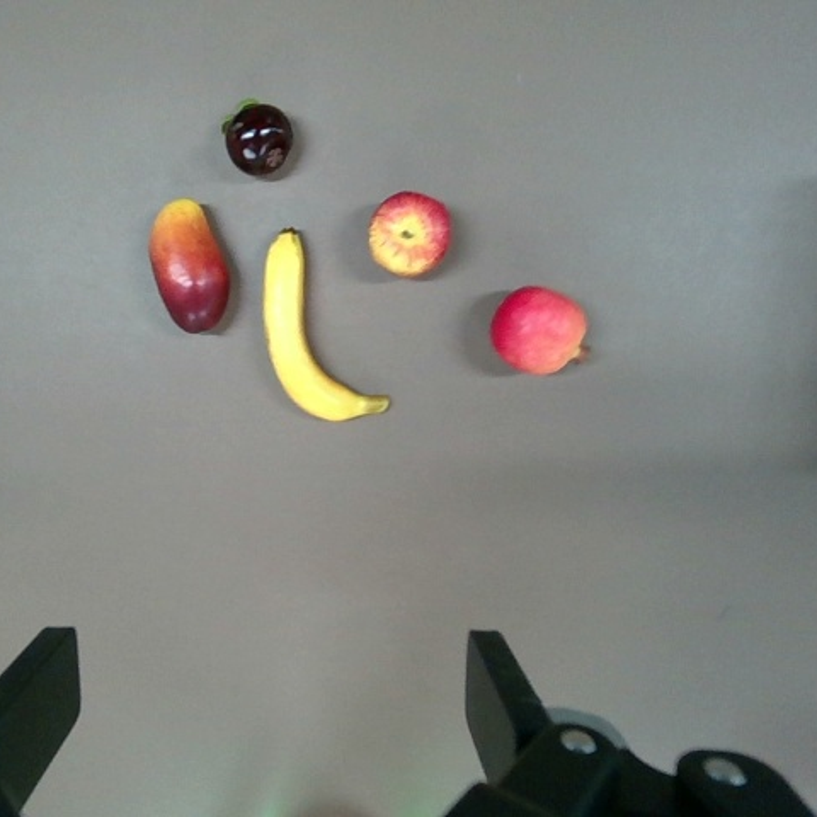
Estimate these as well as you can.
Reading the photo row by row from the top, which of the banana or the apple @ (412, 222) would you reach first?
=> The apple.
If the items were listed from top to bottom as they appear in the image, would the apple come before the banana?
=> Yes.
